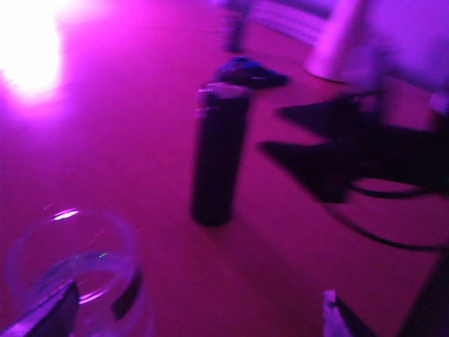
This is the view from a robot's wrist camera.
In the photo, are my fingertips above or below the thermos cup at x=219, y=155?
Below.
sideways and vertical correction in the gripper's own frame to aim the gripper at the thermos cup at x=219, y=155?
Left: 0.008 m, then down: 0.099 m.
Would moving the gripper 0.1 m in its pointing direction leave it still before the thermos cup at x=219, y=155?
Yes.
